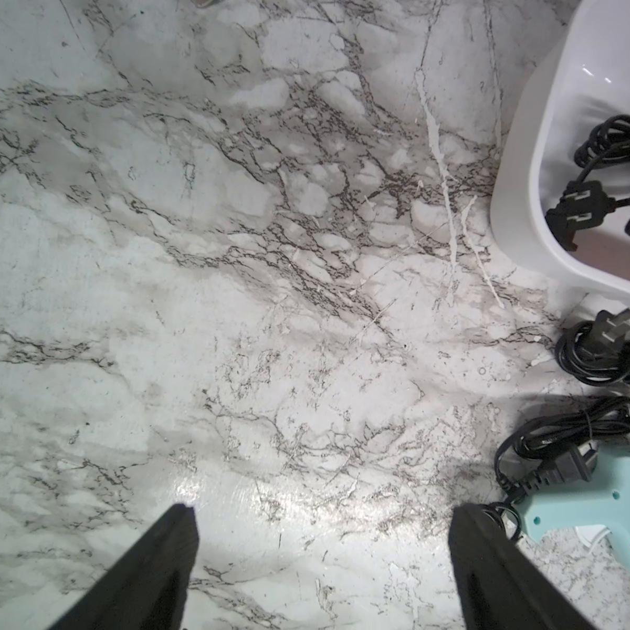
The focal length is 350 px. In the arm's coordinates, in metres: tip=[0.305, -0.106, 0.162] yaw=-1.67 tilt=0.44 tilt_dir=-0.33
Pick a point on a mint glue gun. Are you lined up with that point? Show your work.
Mint glue gun: at (604, 501)
Spot straight below the gripper: (294, 387)
Error right in the picture: about 0.209 m
Error up in the picture: about -0.073 m
Picture right, in the arm's axes = (cos(yaw), sin(yaw)) = (cos(-1.67), sin(-1.67)) = (-0.099, -0.995)
Picture up, in the arm's axes = (-sin(yaw), cos(yaw)) = (0.995, -0.099)
Move = error right * picture right + error up * picture up = 0.209 * (-0.099, -0.995) + (-0.073) * (0.995, -0.099) = (-0.093, -0.201) m
Target = tip + move = (0.305, -0.106) + (-0.093, -0.201) = (0.212, -0.307) m
Length of the move = sqrt((-0.093)^2 + (-0.201)^2) = 0.221 m
Lined up (within 0.02 m)? 0.221 >= 0.02, so no
